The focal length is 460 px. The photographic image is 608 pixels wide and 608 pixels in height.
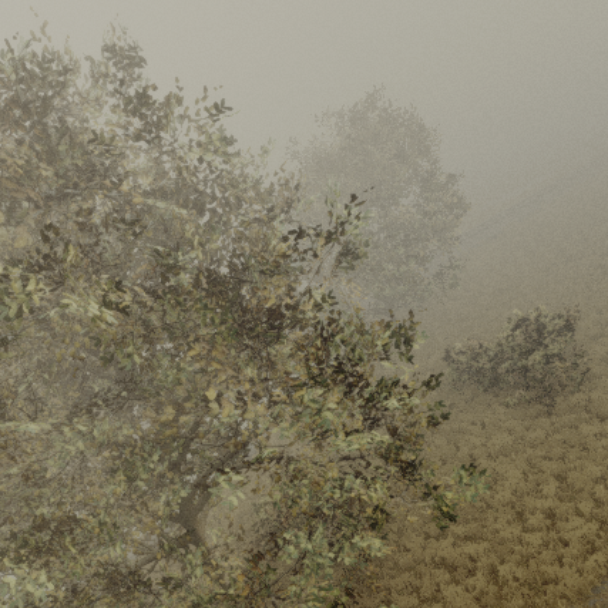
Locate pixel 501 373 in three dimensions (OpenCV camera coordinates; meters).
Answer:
(8.33, 3.10, 19.99)

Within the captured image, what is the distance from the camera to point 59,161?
6.65 meters

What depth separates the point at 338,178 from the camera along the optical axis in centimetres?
2427

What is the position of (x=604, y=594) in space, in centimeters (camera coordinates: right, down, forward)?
(710, 696, 1082)

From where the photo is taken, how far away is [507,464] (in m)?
15.6

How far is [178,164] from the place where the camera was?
26.9 feet

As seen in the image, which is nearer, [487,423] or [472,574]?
[472,574]

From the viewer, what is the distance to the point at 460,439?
17958 mm

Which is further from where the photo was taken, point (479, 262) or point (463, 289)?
point (479, 262)

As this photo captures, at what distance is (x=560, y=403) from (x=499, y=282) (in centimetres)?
1735

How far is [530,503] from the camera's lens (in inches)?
536

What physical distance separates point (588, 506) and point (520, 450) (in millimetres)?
3558

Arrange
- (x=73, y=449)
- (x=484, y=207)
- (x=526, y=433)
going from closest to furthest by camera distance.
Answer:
(x=73, y=449) < (x=526, y=433) < (x=484, y=207)

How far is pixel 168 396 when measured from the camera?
415 inches

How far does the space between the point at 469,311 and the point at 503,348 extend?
38.9 feet

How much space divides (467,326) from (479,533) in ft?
53.2

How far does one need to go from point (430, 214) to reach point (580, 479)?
14.7 meters

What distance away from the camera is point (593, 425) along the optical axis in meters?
16.3

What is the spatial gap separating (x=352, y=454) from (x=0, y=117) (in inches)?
698

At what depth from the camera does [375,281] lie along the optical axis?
975 inches

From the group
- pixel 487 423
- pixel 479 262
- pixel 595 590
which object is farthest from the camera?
pixel 479 262

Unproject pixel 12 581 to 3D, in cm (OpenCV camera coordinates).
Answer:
(-423, 402, 588)

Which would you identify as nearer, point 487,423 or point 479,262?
point 487,423
